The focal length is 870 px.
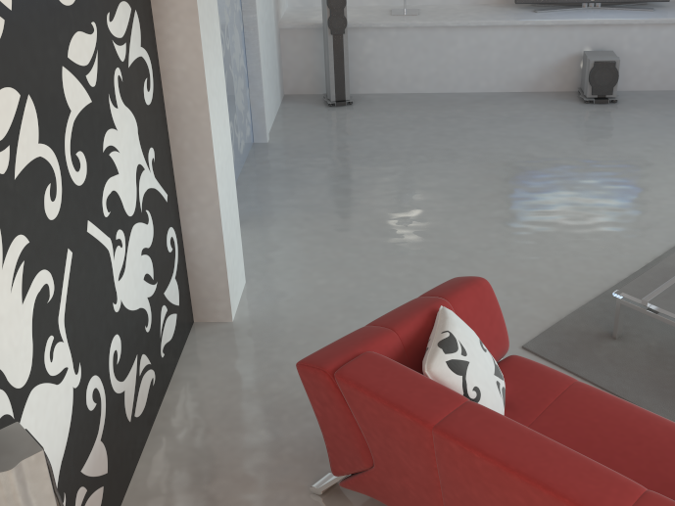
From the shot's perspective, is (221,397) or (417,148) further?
(417,148)

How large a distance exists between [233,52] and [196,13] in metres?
2.24

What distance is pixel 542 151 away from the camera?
6.35 metres

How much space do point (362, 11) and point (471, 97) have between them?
1.26 meters

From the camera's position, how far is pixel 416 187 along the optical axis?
19.3 feet

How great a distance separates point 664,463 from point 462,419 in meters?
0.79

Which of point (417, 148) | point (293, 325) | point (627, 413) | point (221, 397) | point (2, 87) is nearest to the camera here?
point (2, 87)

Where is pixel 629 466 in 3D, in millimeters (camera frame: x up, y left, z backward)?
(-713, -975, -2891)

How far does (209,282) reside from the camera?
4396 millimetres

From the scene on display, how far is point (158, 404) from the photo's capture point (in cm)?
389

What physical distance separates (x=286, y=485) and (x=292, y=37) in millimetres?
4917

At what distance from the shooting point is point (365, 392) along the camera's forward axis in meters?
2.75

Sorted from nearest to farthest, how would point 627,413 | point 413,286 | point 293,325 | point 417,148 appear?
point 627,413 → point 293,325 → point 413,286 → point 417,148

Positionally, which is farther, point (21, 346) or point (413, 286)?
point (413, 286)

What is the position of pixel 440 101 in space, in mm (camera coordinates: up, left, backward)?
(1314, -890, -7435)

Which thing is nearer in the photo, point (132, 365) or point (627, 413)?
point (627, 413)

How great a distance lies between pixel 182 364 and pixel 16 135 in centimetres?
193

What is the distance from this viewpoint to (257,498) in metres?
3.40

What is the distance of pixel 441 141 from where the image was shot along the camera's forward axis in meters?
6.60

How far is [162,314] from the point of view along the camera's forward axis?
12.9 ft

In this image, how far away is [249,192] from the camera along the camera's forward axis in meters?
5.91

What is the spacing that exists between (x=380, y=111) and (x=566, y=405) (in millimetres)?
4486

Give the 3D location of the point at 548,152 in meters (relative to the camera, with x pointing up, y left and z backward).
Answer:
(0.75, -1.56, -6.33)
